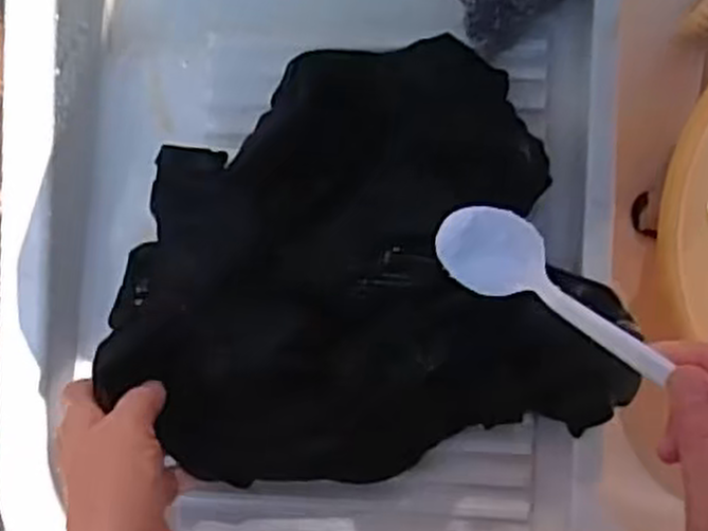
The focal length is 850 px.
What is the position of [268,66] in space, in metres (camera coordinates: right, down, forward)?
(-0.058, -0.125, 0.565)

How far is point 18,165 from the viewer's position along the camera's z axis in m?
0.488

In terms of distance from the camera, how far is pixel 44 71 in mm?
494

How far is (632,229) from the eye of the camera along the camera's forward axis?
661 mm

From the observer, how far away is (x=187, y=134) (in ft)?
1.805

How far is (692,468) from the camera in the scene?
1.004 ft

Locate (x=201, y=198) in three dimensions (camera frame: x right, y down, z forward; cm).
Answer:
(-8.9, -3.6, 49.2)

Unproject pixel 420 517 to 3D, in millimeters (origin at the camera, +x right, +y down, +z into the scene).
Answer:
(38, 150, 487)

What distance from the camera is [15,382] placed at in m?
0.478

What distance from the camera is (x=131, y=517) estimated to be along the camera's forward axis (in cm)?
37.5

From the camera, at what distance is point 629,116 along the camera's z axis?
668 mm

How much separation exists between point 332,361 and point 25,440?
18.6 cm

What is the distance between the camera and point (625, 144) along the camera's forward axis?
66.9 cm

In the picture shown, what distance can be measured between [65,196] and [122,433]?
177 millimetres
